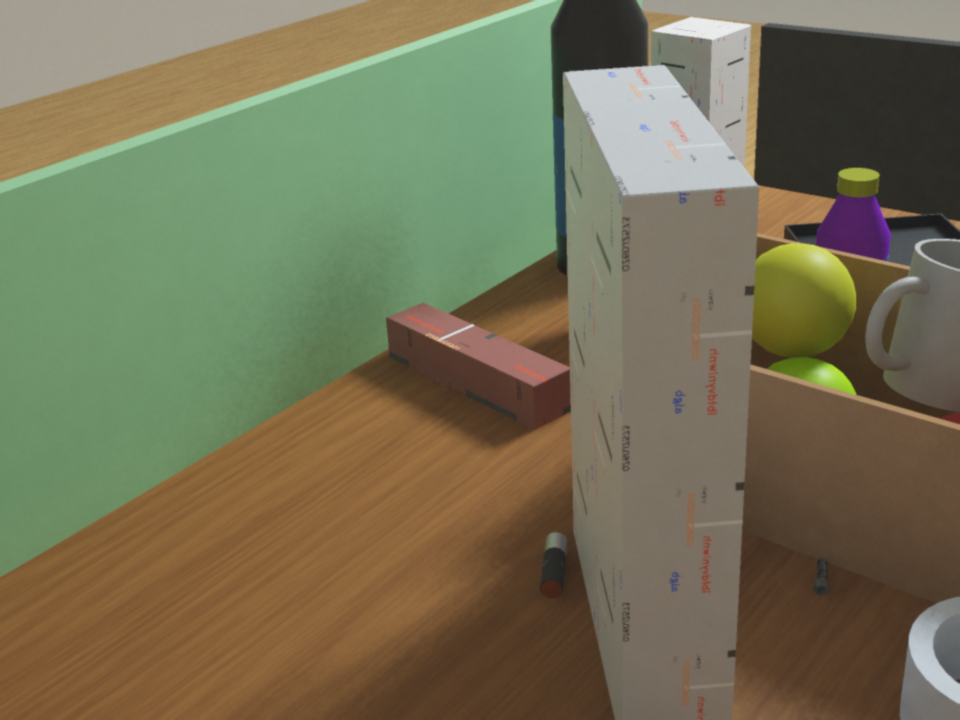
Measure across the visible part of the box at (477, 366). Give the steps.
Actual span ≈ 5.4 cm
Opposite edges: (465, 394), (492, 333)
Span in pixels = sqrt((492 - 465)^2 + (394 - 333)^2) = 67 px
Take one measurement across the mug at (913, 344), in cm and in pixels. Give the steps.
Actual span ≈ 9.0 cm
Opposite edges: (913, 257), (913, 399)
Span in pixels = 399 - 257 = 142 px
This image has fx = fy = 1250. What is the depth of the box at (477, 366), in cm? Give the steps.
Distance = focal length * actual span / span in pixels = 1250 * 5.4 / 67 = 100.7 cm
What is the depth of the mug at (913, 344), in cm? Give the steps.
Distance = focal length * actual span / span in pixels = 1250 * 9.0 / 142 = 79.2 cm
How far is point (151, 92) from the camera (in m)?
5.301
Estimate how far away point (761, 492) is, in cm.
80.4
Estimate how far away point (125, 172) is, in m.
0.910
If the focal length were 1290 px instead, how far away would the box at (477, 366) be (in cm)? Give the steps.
Distance = focal length * actual span / span in pixels = 1290 * 5.4 / 67 = 104.0 cm
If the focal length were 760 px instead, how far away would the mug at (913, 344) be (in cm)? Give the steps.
Distance = focal length * actual span / span in pixels = 760 * 9.0 / 142 = 48.2 cm
